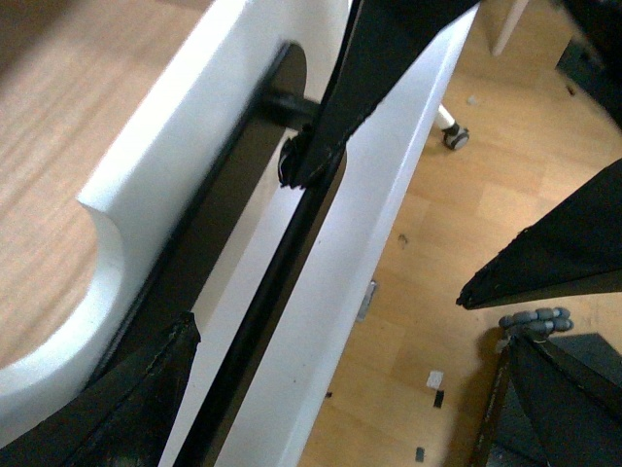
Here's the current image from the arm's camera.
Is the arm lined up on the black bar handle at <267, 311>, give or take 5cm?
yes
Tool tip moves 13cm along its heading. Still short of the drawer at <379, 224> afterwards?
yes
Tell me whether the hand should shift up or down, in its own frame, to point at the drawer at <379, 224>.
down
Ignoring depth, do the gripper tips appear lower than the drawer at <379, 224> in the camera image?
yes
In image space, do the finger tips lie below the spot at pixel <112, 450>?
no
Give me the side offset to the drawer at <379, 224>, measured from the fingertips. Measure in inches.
right: 1.6
